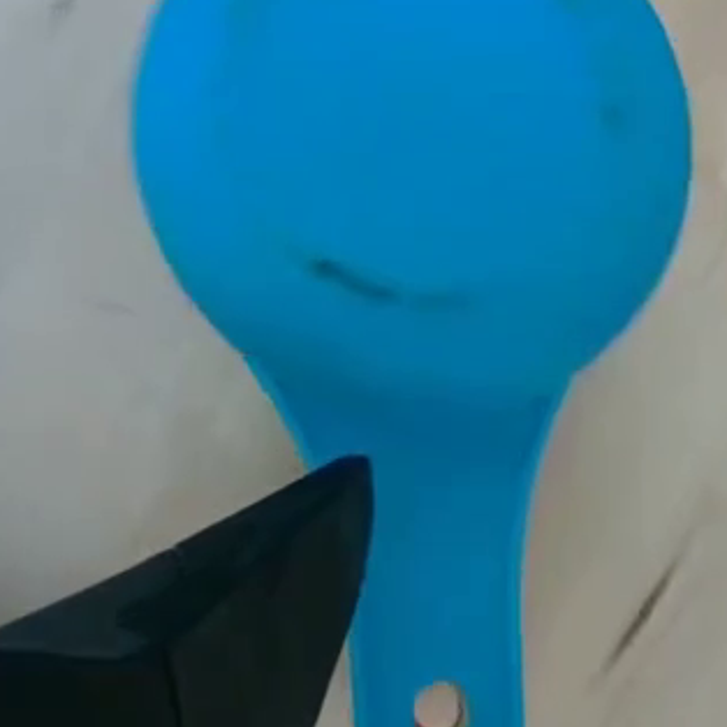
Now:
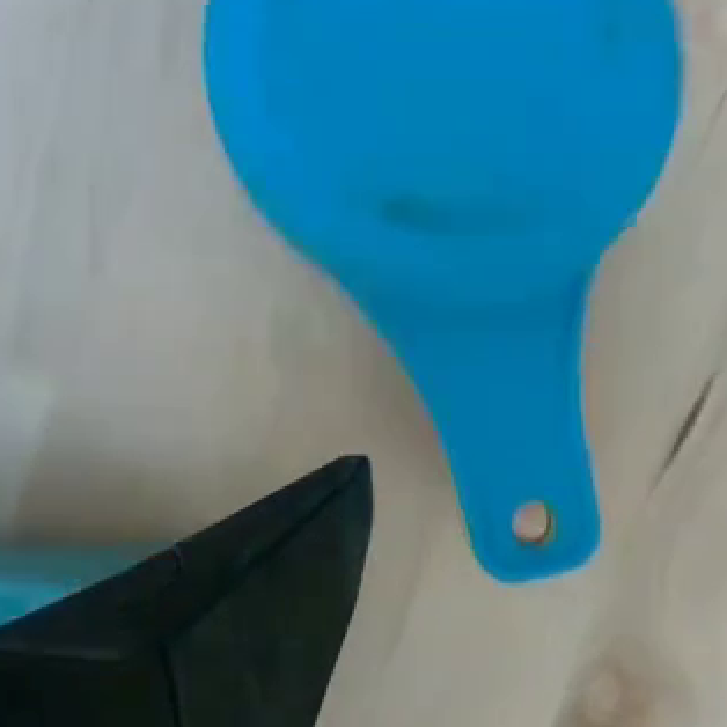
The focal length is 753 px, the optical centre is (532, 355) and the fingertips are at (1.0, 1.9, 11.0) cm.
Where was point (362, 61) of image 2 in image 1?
[325, 94]
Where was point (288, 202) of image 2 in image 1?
[207, 251]
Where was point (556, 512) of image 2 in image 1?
[471, 703]
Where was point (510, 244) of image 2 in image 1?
[463, 340]
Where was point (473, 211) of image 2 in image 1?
[425, 292]
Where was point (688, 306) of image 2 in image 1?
[658, 473]
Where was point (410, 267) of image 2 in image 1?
[336, 348]
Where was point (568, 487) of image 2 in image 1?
[491, 671]
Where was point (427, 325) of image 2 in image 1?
[352, 424]
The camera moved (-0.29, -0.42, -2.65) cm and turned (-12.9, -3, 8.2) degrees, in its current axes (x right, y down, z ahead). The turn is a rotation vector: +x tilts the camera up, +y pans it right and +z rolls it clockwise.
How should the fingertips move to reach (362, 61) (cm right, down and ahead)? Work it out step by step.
Match in image 1: (325, 94)
Lens distortion: small
Without the rotation = (325, 94) rotated by (12.9, 3, -8.2) degrees = (296, -75)
Disparity in y = -75 − 61 = -136 px
Pixels from centre = -75 − 355 = -430 px
Depth = (focal length × move down − pixels from centre × move ahead) ÷ disparity = (753 × (-0.42) − (-430) × (-2.65)) ÷ (-136) = (-316.26 − 1139.5) ÷ (-136) = -1455.76 ÷ (-136) = 10.7 cm
Right of the camera = (x − centre x) × depth ÷ focal length = (362 − 532) × 10.7 ÷ 753 = -2.4 cm
Down from the camera = (y − centre y) × depth ÷ focal length = (61 − 355) × 10.7 ÷ 753 = -4.2 cm
From the fingertips = (right, down, depth) − fingertips = (-2.4, -4.2, 10.7) − (1.0, 1.9, 11.0) = (-3.4, -6.1, -0.3) cm
Between the fingers? no
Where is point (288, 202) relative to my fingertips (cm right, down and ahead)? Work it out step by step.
Match in image 1: (207, 251)
Lens distortion: small
Without the rotation = (207, 251) rotated by (12.9, 3, -8.2) degrees = (214, 122)
Disparity in y = 122 − 202 = -80 px
Pixels from centre = 122 − 355 = -233 px
Depth = (focal length × move down − pixels from centre × move ahead) ÷ disparity = (753 × (-0.42) − (-233) × (-2.65)) ÷ (-80) = (-316.26 − 617.45) ÷ (-80) = -933.71 ÷ (-80) = 11.7 cm
Right of the camera = (x − centre x) × depth ÷ focal length = (288 − 532) × 11.7 ÷ 753 = -3.8 cm
Down from the camera = (y − centre y) × depth ÷ focal length = (202 − 355) × 11.7 ÷ 753 = -2.4 cm
From the fingertips = (right, down, depth) − fingertips = (-3.8, -2.4, 11.7) − (1.0, 1.9, 11.0) = (-4.8, -4.3, 0.7) cm
Between the fingers? no
